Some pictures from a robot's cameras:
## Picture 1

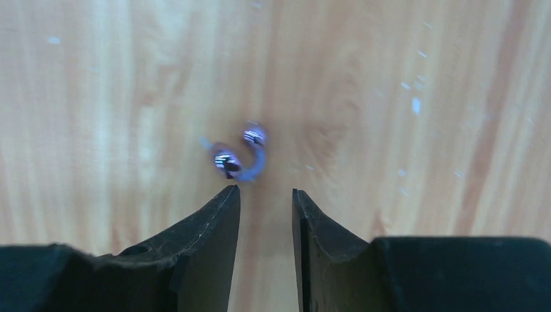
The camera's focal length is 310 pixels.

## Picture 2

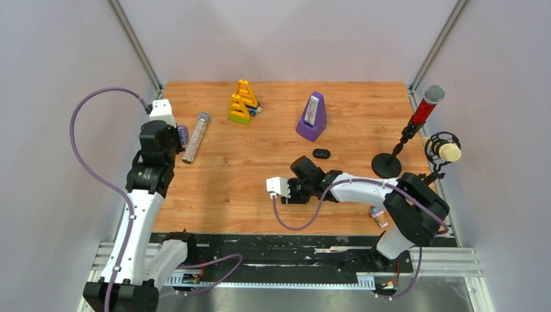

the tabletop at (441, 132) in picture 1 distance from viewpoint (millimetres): 176
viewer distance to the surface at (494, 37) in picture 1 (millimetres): 168
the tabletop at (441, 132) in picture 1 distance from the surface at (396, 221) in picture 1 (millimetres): 59
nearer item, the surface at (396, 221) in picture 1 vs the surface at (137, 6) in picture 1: surface at (137, 6) in picture 1
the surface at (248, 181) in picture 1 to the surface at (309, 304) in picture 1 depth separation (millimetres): 71
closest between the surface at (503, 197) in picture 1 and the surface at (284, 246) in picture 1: surface at (284, 246) in picture 1
